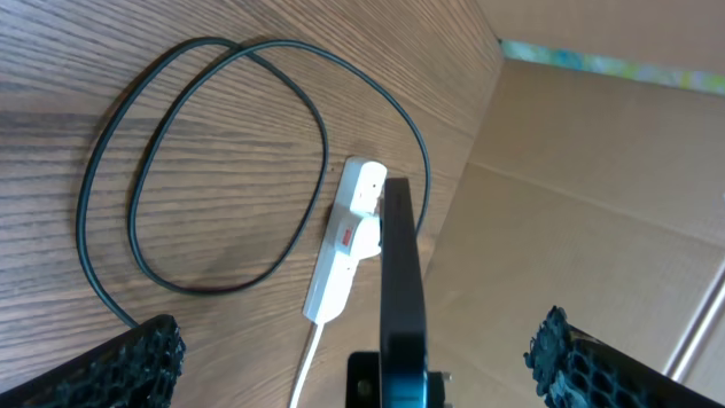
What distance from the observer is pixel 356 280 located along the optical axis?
54.4 centimetres

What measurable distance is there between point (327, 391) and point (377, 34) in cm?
53.7

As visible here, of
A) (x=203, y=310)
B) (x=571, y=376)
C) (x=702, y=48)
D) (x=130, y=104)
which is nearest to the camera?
(x=571, y=376)

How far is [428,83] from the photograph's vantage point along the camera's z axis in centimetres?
50.6

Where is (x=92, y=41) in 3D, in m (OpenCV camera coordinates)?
(-0.143, -0.086, 0.196)

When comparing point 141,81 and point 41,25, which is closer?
point 41,25

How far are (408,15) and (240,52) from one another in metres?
0.24

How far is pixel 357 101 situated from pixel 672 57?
1.486 ft

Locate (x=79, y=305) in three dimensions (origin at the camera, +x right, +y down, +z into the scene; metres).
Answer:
(-0.183, 0.066, 0.240)

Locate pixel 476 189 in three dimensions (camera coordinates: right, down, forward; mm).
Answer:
(228, -29, 742)

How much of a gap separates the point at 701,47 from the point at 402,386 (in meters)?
0.60

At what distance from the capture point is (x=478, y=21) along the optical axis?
56.5 cm

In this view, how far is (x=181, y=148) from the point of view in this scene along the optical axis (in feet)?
0.85

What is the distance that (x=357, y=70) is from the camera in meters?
0.38

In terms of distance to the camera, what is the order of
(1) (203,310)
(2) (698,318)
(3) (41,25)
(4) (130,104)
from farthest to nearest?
(2) (698,318) → (1) (203,310) → (4) (130,104) → (3) (41,25)

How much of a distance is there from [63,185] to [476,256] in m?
0.67

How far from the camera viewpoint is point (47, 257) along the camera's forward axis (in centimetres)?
21.6

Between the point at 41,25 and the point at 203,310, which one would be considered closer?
the point at 41,25

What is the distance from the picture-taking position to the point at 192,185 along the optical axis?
0.901 feet

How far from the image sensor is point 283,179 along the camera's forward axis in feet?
1.15

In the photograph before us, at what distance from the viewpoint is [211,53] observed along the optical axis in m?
0.25

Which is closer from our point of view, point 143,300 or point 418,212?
point 143,300

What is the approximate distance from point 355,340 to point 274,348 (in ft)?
0.69
